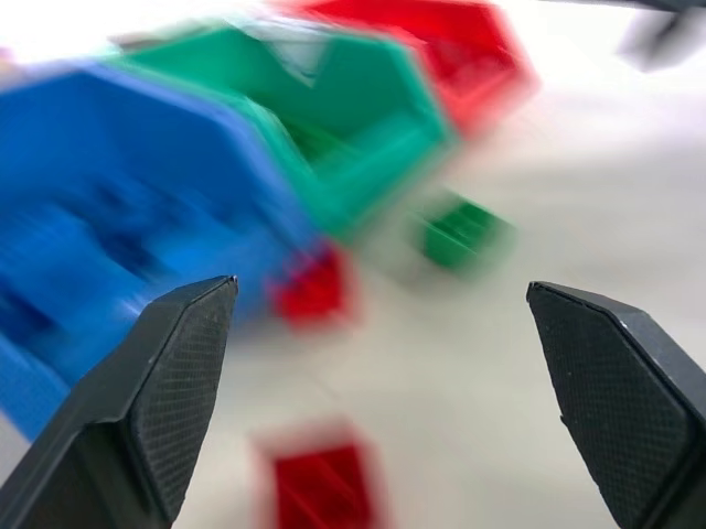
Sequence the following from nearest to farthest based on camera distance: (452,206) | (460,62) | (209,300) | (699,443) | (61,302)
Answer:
(699,443) < (209,300) < (61,302) < (452,206) < (460,62)

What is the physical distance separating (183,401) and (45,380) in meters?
0.089

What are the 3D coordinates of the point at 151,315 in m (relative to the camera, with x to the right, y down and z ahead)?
(-0.033, 0.008, 0.073)

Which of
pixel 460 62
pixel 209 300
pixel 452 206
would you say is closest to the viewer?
pixel 209 300

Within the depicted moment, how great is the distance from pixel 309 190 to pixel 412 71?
111mm

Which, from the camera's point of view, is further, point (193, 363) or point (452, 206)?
point (452, 206)

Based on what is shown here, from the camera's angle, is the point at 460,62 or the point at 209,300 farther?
the point at 460,62

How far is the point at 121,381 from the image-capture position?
0.197 ft

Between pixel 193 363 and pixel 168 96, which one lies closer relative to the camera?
pixel 193 363

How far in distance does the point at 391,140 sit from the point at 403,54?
55 millimetres

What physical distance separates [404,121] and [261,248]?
0.133m

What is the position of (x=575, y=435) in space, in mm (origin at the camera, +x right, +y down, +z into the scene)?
(42, 32, 81)

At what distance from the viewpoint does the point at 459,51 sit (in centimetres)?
34.8

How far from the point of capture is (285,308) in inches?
7.43

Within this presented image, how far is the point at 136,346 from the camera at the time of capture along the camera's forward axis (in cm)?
6.6

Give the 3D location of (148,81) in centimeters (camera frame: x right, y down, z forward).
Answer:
(-10.3, -9.4, 21.8)

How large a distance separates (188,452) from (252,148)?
0.139 m

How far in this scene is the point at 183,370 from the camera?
7.1cm

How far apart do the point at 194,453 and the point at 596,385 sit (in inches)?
2.80

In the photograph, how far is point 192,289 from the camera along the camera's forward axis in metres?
0.087

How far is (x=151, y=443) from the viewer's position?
0.061m

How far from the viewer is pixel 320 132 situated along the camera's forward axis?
12.25 inches

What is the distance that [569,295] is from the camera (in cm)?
8.7
